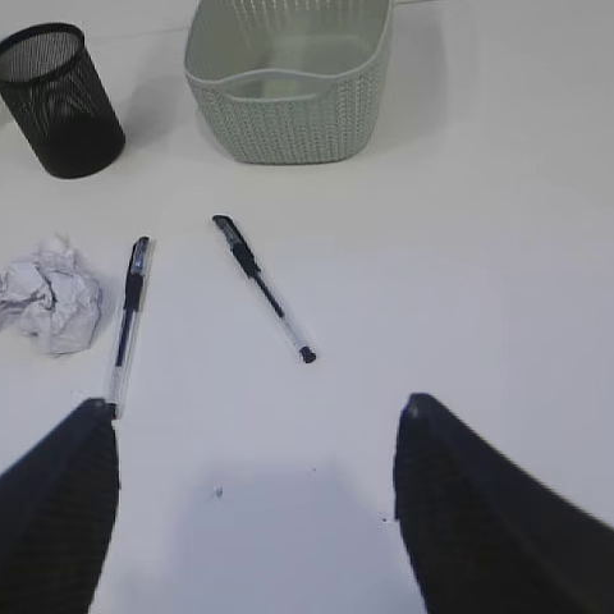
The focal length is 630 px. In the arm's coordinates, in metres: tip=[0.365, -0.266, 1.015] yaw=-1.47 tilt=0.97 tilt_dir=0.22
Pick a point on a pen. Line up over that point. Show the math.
Pen: pixel (242, 252)
Spot straight below the gripper: (327, 568)
Error right in the image ≈ -0.046 m
Error up in the image ≈ 0.217 m
Image right, in the arm's axes = (cos(yaw), sin(yaw)) = (cos(-1.47), sin(-1.47)) = (0.101, -0.995)
Image up, in the arm's axes = (-sin(yaw), cos(yaw)) = (0.995, 0.101)
Move = error right × image right + error up × image up = -0.046 × (0.101, -0.995) + 0.217 × (0.995, 0.101) = (0.211, 0.068) m
Target = tip + move = (0.365, -0.266) + (0.211, 0.068) = (0.576, -0.198) m
Distance to move = √(0.211² + 0.068²) = 0.222 m
Lined up already (within 0.02 m)? 0.222 ≥ 0.02, so no
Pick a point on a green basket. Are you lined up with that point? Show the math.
Green basket: pixel (287, 73)
Spot straight below the gripper: (327, 568)
Error right in the image ≈ 0.000 m
Error up in the image ≈ 0.301 m
Image right, in the arm's axes = (cos(yaw), sin(yaw)) = (cos(-1.47), sin(-1.47)) = (0.101, -0.995)
Image up, in the arm's axes = (-sin(yaw), cos(yaw)) = (0.995, 0.101)
Move = error right × image right + error up × image up = 0.000 × (0.101, -0.995) + 0.301 × (0.995, 0.101) = (0.299, 0.030) m
Target = tip + move = (0.365, -0.266) + (0.299, 0.030) = (0.664, -0.236) m
Distance to move = √(0.299² + 0.030²) = 0.301 m
Lined up (within 0.02 m)? 0.301 ≥ 0.02, so no
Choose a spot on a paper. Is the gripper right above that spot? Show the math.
Paper: pixel (45, 294)
Spot straight below the gripper: (327, 568)
Error right in the image ≈ -0.179 m
Error up in the image ≈ 0.178 m
Image right, in the arm's axes = (cos(yaw), sin(yaw)) = (cos(-1.47), sin(-1.47)) = (0.101, -0.995)
Image up, in the arm's axes = (-sin(yaw), cos(yaw)) = (0.995, 0.101)
Move = error right × image right + error up × image up = -0.179 × (0.101, -0.995) + 0.178 × (0.995, 0.101) = (0.159, 0.196) m
Target = tip + move = (0.365, -0.266) + (0.159, 0.196) = (0.524, -0.070) m
Distance to move = √(0.159² + 0.196²) = 0.252 m
Lined up (within 0.02 m)? 0.252 ≥ 0.02, so no
